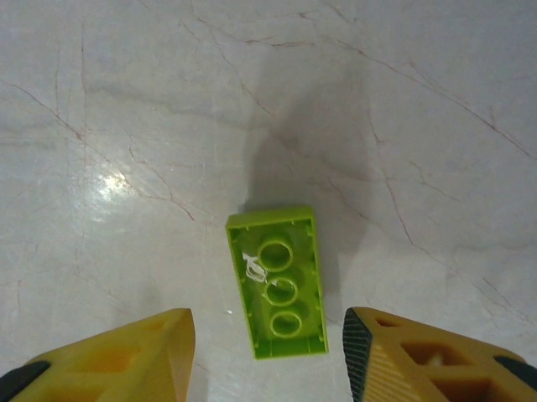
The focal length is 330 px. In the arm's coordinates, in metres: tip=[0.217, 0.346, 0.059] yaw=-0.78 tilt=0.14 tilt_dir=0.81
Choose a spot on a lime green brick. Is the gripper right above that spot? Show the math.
Lime green brick: at (273, 243)
Where the gripper would land: (269, 269)
Error right in the image ≈ 0.001 m
Error up in the image ≈ 0.011 m
Image right, in the arm's axes = (cos(yaw), sin(yaw)) = (cos(-0.78), sin(-0.78)) = (0.711, -0.703)
Image up, in the arm's axes = (-sin(yaw), cos(yaw)) = (0.703, 0.711)
Move = error right × image right + error up × image up = 0.001 × (0.711, -0.703) + 0.011 × (0.703, 0.711) = (0.008, 0.007) m
Goal = tip + move = (0.217, 0.346) + (0.008, 0.007) = (0.225, 0.353) m
Distance to move = √(0.008² + 0.007²) = 0.011 m
Lined up (within 0.02 m)? 0.011 < 0.02, so yes
